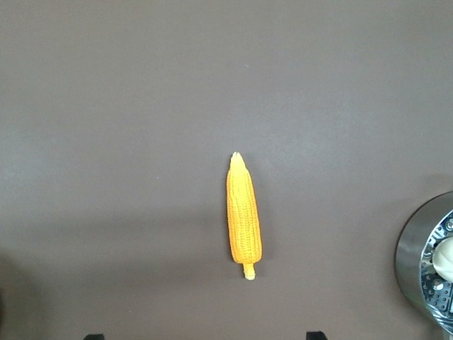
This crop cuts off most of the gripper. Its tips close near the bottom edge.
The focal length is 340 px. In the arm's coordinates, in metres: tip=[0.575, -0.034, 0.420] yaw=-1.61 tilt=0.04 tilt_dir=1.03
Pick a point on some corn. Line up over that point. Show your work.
Corn: at (243, 217)
Going straight down, the gripper lands at: (228, 225)
Gap right in the picture: about 0.024 m
Gap up in the picture: about 0.016 m
Picture right, in the arm's axes = (cos(yaw), sin(yaw)) = (cos(-1.61), sin(-1.61)) = (-0.039, -0.999)
Picture up, in the arm's axes = (-sin(yaw), cos(yaw)) = (0.999, -0.039)
Move = gap right * picture right + gap up * picture up = 0.024 * (-0.039, -0.999) + 0.016 * (0.999, -0.039) = (0.015, -0.025) m
Goal = tip + move = (0.575, -0.034) + (0.015, -0.025) = (0.590, -0.059) m
Distance to move = sqrt(0.015^2 + (-0.025)^2) = 0.029 m
Lined up already (within 0.02 m)? 0.029 >= 0.02, so no
